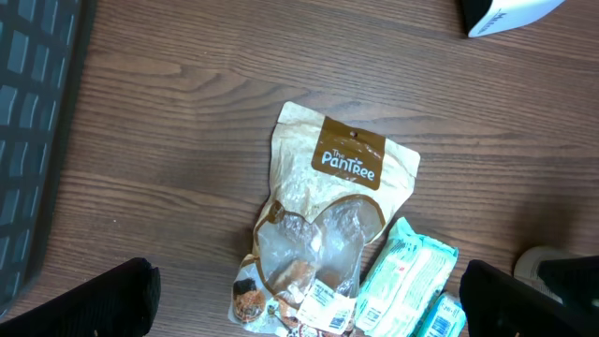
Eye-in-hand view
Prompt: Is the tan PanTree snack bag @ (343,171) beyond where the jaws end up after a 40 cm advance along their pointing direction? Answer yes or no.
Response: no

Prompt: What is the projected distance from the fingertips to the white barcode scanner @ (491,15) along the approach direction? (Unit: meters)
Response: 0.253 m

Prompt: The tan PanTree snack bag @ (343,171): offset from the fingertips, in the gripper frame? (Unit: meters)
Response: right: 0.040 m; down: 0.056 m; forward: 0.185 m

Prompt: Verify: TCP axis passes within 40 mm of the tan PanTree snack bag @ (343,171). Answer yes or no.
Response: no

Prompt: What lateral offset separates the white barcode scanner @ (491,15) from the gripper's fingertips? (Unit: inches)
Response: right: 7.2 in

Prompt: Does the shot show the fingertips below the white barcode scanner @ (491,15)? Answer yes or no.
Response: yes

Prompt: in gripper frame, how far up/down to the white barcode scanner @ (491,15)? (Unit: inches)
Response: up: 3.1 in

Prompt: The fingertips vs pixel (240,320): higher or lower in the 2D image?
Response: higher

